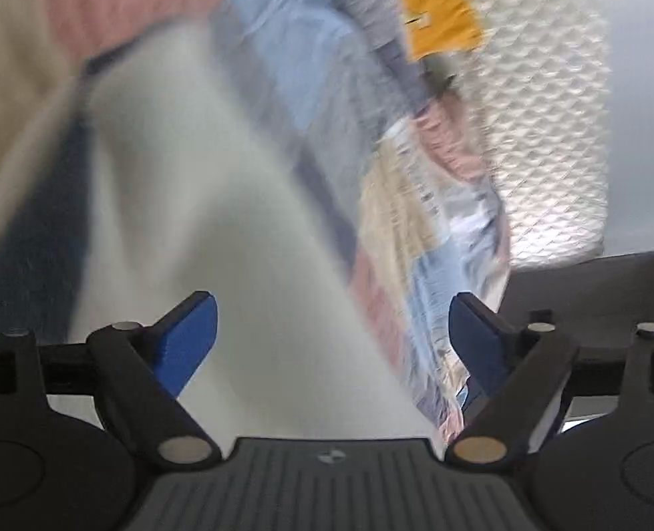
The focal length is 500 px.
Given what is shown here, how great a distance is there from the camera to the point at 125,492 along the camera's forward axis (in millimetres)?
55

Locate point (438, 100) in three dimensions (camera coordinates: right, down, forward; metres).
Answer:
(0.248, -0.361, 1.051)

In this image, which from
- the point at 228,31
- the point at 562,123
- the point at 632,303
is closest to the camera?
the point at 228,31

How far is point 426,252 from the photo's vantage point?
825 mm

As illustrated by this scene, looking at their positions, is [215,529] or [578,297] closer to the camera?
[215,529]

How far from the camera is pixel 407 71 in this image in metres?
0.702

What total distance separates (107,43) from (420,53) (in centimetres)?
71.7

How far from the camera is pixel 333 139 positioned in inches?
21.08

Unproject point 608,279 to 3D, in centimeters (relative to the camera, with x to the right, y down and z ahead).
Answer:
(103.7, 8.5, 165.7)

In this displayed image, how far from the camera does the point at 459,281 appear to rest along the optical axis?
0.920 meters

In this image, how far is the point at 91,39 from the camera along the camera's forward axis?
20.9 cm

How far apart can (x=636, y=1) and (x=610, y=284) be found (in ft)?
3.477

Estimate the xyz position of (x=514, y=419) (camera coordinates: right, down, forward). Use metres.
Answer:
(0.029, 0.025, 0.072)

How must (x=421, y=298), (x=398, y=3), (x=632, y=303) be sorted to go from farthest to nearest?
(x=632, y=303)
(x=421, y=298)
(x=398, y=3)

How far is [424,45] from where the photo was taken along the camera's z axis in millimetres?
824

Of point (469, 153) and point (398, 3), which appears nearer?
point (398, 3)

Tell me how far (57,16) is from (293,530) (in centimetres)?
22.8

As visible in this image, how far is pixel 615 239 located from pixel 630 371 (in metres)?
1.802

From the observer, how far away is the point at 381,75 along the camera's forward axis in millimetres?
658

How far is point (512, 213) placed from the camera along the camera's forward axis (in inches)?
55.51

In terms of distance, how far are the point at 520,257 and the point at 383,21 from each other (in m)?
1.136

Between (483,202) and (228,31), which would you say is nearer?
(228,31)

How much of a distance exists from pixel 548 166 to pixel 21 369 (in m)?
1.387
